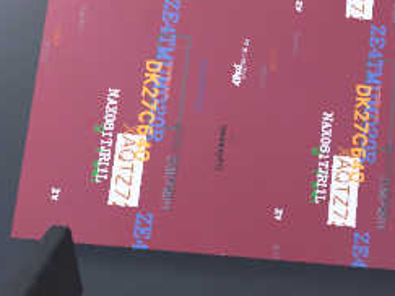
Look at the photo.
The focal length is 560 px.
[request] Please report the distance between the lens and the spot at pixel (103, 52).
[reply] That's 23.9 cm.
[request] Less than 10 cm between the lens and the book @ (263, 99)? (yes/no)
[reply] no
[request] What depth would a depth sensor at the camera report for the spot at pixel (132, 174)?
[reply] The spot at pixel (132, 174) sits about 23.6 cm away.
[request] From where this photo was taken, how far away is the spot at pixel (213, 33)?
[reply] It's about 23.7 cm away.
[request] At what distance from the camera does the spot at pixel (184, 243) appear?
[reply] Depth: 23.3 cm.
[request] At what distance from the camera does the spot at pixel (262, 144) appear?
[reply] 23.4 cm, roughly.
